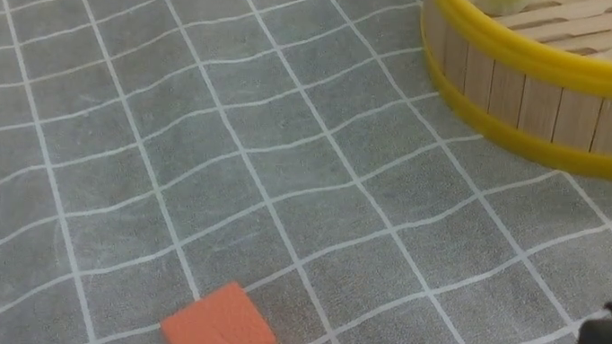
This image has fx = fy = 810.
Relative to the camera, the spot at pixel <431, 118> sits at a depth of 0.441 meters.
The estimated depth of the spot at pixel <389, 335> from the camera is 0.350 meters.
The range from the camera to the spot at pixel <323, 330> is 0.354 meters.
